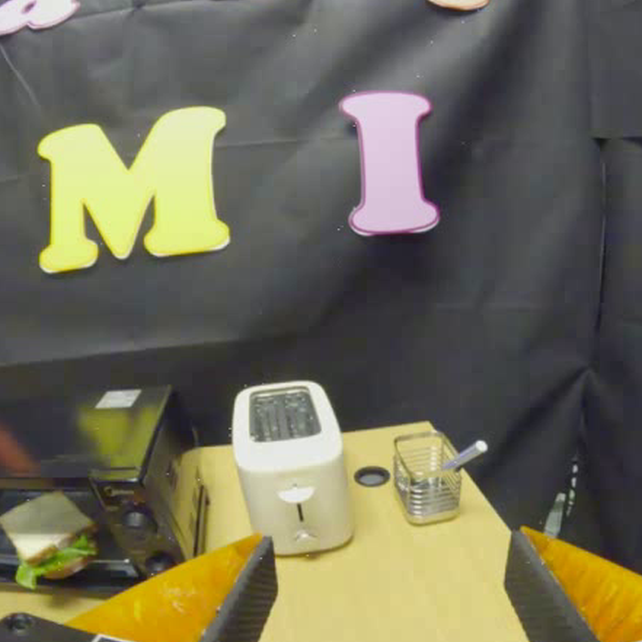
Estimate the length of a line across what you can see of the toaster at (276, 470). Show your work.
Actual size ≈ 11.7 cm
Opposite edges: (239, 477), (345, 459)
Size in pixels = √((345 − 239)² + (477 − 459)²) = 108 px
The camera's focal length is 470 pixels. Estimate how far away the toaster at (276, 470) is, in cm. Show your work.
Distance = focal length × actual size / size in pixels = 470 × 11.7 / 108 = 50.9 cm
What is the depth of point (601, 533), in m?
0.983
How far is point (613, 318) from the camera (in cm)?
91.2
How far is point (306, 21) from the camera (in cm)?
65.7
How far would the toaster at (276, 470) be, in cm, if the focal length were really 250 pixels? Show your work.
Distance = focal length × actual size / size in pixels = 250 × 11.7 / 108 = 27.1 cm
